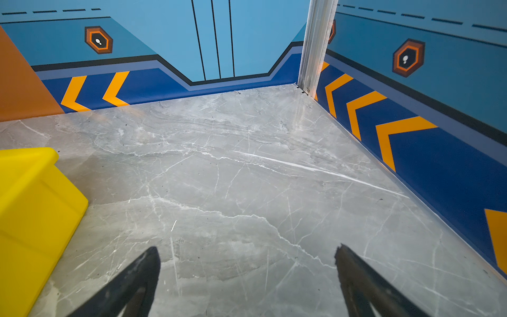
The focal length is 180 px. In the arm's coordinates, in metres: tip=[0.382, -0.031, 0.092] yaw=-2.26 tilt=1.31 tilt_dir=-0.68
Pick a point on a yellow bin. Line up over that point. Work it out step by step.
Yellow bin: pixel (43, 204)
Where the gripper would land: (248, 295)
Gap right in the image ≈ -0.181 m
Gap up in the image ≈ 0.054 m
Image right, in the arm's axes = (cos(yaw), sin(yaw)) = (cos(-2.26), sin(-2.26)) = (-0.636, -0.772)
Image up, in the arm's axes = (-sin(yaw), cos(yaw)) = (0.772, -0.636)
Move = gap right × image right + gap up × image up = -0.181 × (-0.636, -0.772) + 0.054 × (0.772, -0.636) = (0.157, 0.105) m
New position = tip + move = (0.382, -0.031) + (0.157, 0.105) = (0.539, 0.074) m
Distance to move = √(0.157² + 0.105²) = 0.189 m
Lined up before the move (within 0.02 m)? 0.189 ≥ 0.02, so no
